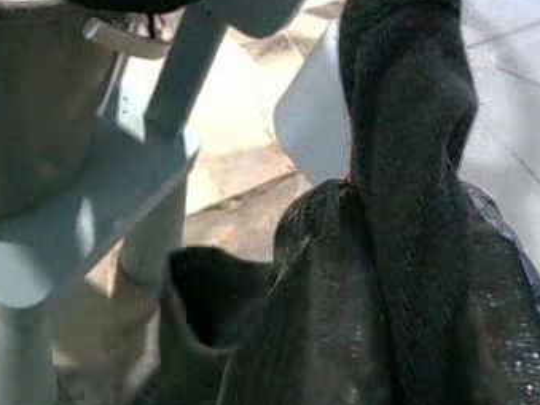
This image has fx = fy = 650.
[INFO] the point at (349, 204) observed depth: 0.077 m
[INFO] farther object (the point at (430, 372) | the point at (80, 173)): the point at (80, 173)
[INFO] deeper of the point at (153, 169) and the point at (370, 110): the point at (153, 169)
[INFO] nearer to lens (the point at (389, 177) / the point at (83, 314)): the point at (389, 177)
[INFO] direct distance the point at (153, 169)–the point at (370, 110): 0.666 m
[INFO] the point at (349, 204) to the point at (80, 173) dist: 0.650 m
